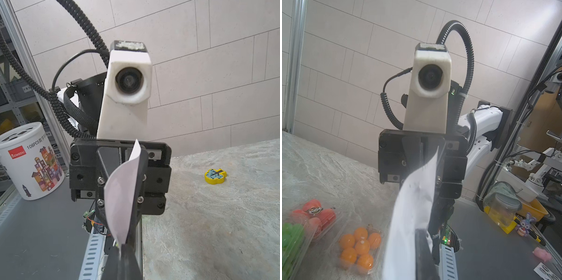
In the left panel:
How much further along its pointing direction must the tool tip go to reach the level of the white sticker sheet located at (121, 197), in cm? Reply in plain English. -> Along the tool axis, the white sticker sheet located at (121, 197) sits beyond the tool tip by 1.3 cm.
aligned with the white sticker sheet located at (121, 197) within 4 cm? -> yep
